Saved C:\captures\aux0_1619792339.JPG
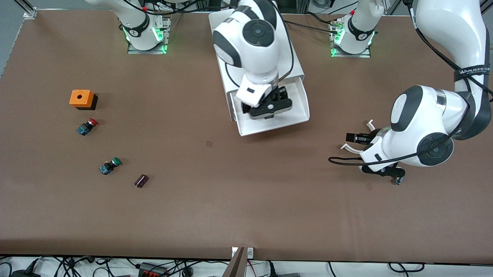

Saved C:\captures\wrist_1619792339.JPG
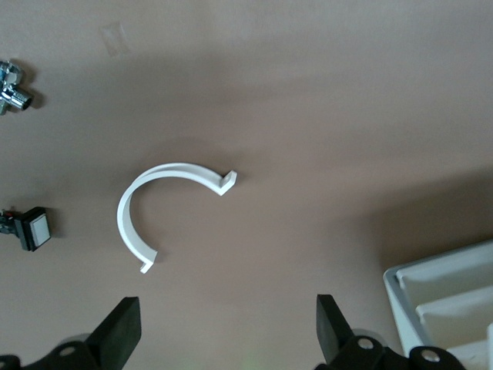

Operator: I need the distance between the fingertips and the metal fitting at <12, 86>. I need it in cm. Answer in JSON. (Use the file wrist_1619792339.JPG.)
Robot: {"value_cm": 32.9}
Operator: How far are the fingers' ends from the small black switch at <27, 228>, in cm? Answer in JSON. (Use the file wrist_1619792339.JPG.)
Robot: {"value_cm": 34.1}
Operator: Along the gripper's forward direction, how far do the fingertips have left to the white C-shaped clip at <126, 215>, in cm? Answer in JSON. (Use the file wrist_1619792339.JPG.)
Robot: {"value_cm": 22.8}
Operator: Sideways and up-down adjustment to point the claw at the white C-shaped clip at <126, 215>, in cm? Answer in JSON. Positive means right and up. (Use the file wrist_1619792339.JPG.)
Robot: {"right_cm": -15.2, "up_cm": 0.7}
